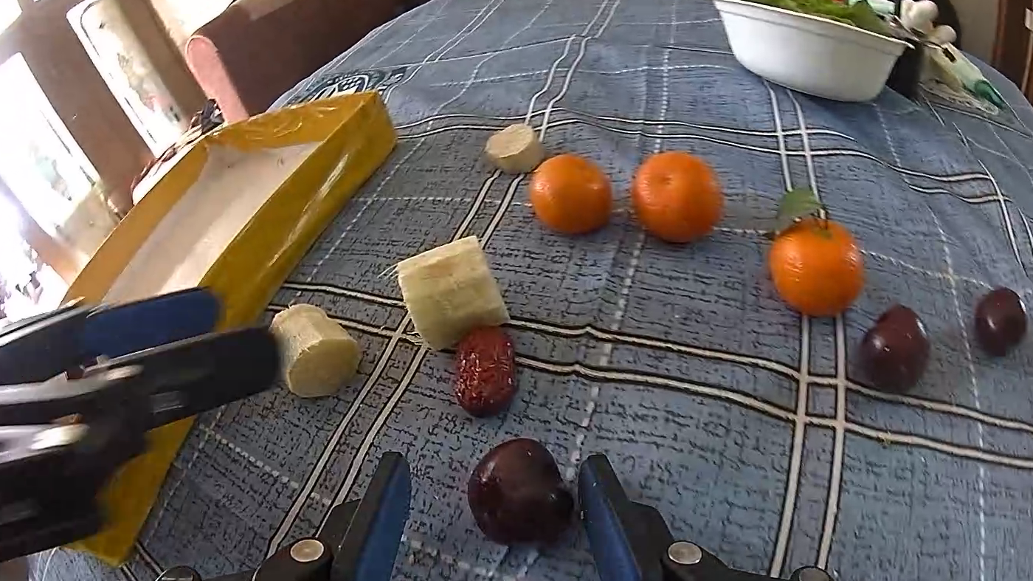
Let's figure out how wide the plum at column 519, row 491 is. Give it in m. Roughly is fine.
0.03 metres
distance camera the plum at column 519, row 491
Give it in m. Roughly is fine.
0.11 metres
